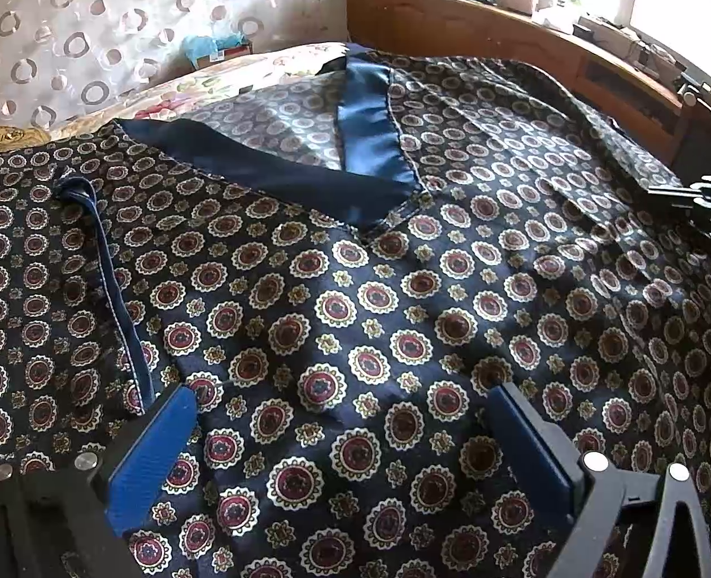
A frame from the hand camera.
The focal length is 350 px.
Find which of the spot at <218, 504> and the spot at <626, 218> lies farther from the camera.
A. the spot at <626, 218>
B. the spot at <218, 504>
Answer: A.
Find which of the spot at <496, 559> and the spot at <352, 63> lies farther from the camera.
A. the spot at <352, 63>
B. the spot at <496, 559>
Answer: A.
Find which of the spot at <362, 377> and the spot at <374, 130> lies farther from the camera.
A. the spot at <374, 130>
B. the spot at <362, 377>
Answer: A.
How far does the camera sit from the spot at <135, 413>?
A. 9.4 cm
B. 15.7 cm
Answer: A.
What distance separates the spot at <135, 413> from the spot at <362, 377>?
A. 5.4 cm
B. 7.8 cm
Answer: B.
Give me the direct distance from the spot at <374, 130> to the spot at <218, 504>.
A. 21.6 cm
B. 15.4 cm
Answer: A.
Report the point-to-point distance between the spot at <352, 63> and the spot at <626, 218>.
A. 12.3 cm
B. 45.2 cm
C. 23.6 cm
D. 86.7 cm
Answer: C.
